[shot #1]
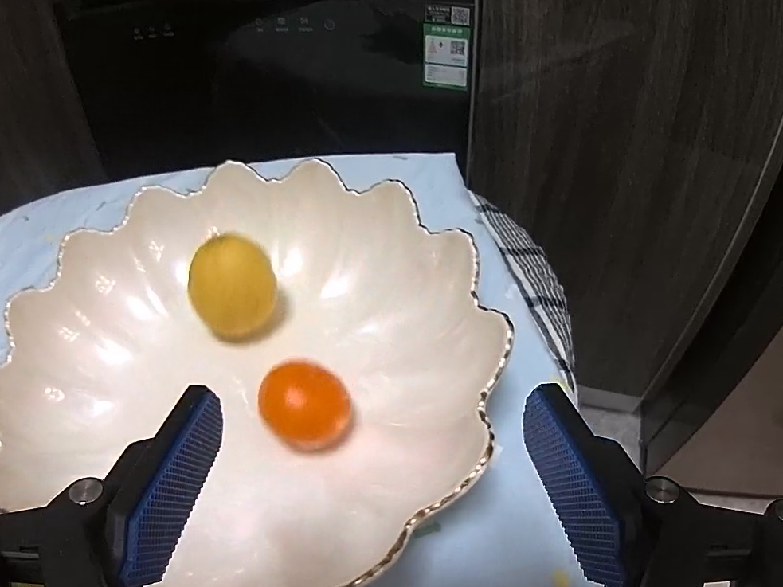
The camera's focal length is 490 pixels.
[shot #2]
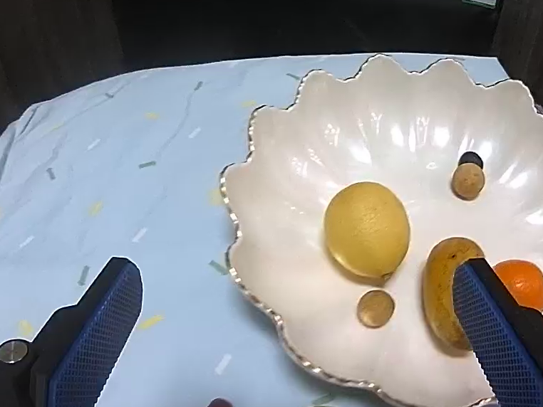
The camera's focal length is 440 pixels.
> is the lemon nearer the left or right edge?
Right.
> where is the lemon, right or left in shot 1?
Left.
